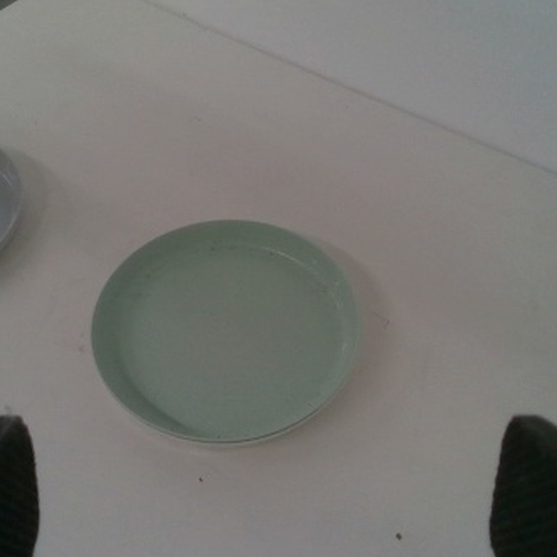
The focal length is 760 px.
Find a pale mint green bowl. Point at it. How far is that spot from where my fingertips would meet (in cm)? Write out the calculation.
Where the fingertips would meet: at (267, 474), depth ~ 11.9 cm
Pale mint green bowl: at (229, 327), depth ~ 54.3 cm
Forward = object depth - fingertip depth = 54.3 - 11.9 = 42.4 cm
Right of the fingertips ~ -0.4 cm
Down from the fingertips ~ 0.9 cm
Straight-line distance = sqrt(forward**2 + right**2 + down**2) = sqrt(42.4**2 + (-0.4)**2 + 0.9**2) = 42.4 cm
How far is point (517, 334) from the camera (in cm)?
53.9
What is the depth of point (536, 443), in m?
0.104
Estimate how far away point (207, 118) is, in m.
0.691
